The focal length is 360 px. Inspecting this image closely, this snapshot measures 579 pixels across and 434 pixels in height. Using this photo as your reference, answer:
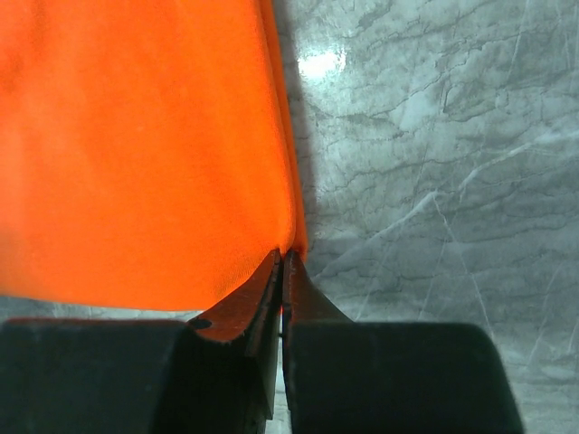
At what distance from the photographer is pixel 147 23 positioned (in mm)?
129

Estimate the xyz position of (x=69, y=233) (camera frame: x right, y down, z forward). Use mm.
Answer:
(-118, 10, 183)

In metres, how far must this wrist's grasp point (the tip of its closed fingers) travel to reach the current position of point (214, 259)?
0.032

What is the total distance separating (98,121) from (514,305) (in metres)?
0.180

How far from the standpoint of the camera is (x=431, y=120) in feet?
0.381

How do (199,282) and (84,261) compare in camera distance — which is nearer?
(199,282)

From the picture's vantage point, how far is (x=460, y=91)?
11.1 cm

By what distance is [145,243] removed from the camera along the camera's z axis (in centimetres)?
16.7

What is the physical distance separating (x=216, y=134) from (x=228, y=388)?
10.3 centimetres

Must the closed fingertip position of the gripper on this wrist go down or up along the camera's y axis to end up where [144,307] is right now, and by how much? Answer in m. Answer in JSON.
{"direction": "down", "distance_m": 0.031}

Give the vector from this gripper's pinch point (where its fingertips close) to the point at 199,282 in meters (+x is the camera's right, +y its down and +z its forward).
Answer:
(-0.040, 0.013, 0.018)

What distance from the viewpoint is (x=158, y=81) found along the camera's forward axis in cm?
13.5

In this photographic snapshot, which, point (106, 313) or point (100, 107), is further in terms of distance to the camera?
point (106, 313)

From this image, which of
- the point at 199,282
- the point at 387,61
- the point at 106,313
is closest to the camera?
the point at 387,61

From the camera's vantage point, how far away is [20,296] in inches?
8.45

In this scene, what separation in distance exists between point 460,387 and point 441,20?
11.0 centimetres

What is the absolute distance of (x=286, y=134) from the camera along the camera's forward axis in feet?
0.430

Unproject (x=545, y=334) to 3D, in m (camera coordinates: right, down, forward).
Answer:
(0.090, 0.043, 0.127)

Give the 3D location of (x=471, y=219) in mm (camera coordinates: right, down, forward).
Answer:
(60, 1, 122)

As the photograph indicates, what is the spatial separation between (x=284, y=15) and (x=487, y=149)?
8.1 cm

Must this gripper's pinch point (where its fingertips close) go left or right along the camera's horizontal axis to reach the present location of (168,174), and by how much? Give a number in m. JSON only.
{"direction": "left", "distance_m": 0.048}

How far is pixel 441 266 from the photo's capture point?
0.431 feet

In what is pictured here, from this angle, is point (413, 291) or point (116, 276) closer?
point (413, 291)

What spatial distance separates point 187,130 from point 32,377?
0.120 metres

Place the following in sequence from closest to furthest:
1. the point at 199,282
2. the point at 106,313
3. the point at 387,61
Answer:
1. the point at 387,61
2. the point at 199,282
3. the point at 106,313

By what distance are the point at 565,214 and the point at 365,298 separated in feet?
0.247

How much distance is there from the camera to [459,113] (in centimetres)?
11.3
